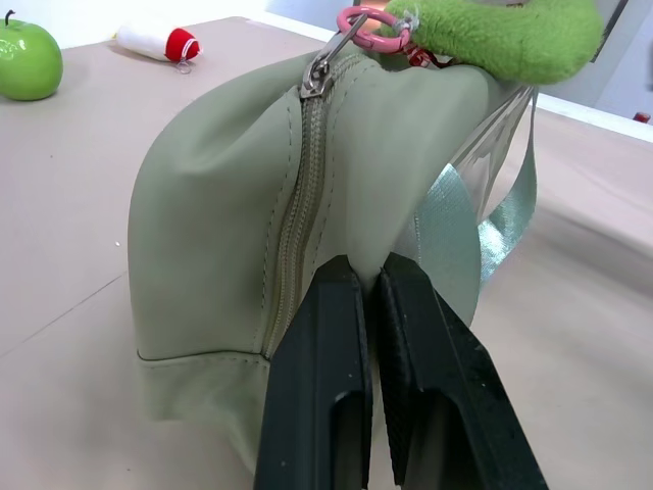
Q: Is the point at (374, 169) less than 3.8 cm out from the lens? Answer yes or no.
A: no
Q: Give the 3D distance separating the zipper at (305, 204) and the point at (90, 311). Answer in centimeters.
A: 18.2 cm
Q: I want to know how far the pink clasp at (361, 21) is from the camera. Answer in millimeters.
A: 114 mm
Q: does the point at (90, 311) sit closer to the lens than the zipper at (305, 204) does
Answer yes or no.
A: no
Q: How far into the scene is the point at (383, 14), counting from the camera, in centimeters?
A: 11.6 cm
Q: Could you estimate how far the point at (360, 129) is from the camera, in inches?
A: 3.7 in
